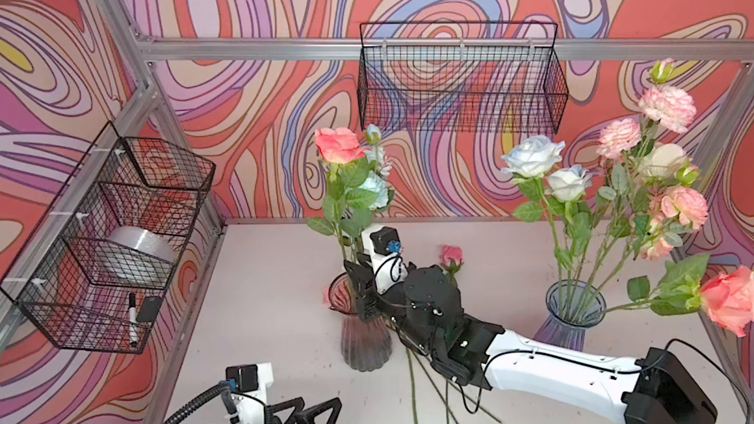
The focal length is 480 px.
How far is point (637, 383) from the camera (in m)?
0.492
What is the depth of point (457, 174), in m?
1.188
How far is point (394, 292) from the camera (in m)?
0.677
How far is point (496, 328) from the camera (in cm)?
62.6
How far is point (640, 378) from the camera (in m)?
0.497
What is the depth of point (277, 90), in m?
1.002
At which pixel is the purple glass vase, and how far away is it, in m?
(573, 307), 0.846 m
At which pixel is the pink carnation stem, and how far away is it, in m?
(629, 140), 0.699 m
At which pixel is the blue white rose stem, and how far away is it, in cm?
(565, 187), 74.4 cm
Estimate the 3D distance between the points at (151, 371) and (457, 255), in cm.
69.9
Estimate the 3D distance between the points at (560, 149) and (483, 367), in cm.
34.1
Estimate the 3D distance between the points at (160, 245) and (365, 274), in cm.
33.9
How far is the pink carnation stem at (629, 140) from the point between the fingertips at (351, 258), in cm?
45.5
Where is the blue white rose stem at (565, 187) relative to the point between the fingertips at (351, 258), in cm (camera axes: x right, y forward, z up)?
33.7, -1.4, 11.0
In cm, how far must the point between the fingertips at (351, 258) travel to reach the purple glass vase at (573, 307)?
40.0
